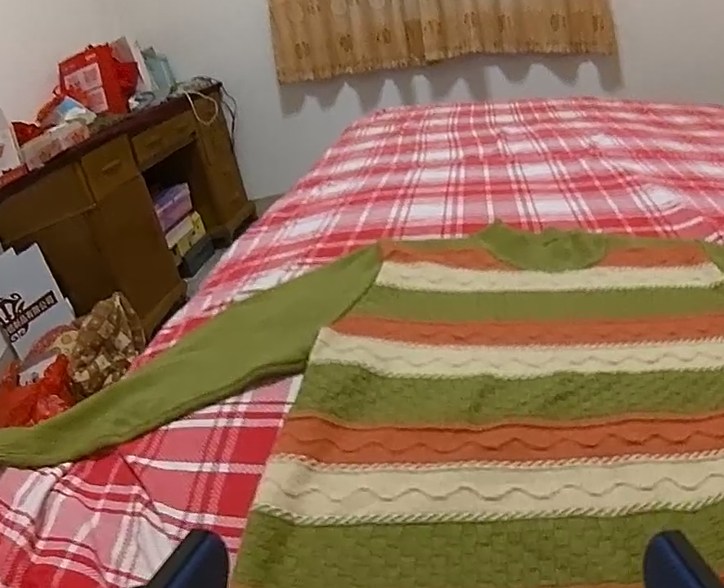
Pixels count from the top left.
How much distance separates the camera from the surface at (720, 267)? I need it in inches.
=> 16.0 in
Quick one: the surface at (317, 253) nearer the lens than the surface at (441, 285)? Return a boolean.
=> false
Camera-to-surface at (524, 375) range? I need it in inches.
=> 13.0 in
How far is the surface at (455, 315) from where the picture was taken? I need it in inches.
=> 16.1 in
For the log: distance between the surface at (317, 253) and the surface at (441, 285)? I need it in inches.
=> 6.8 in
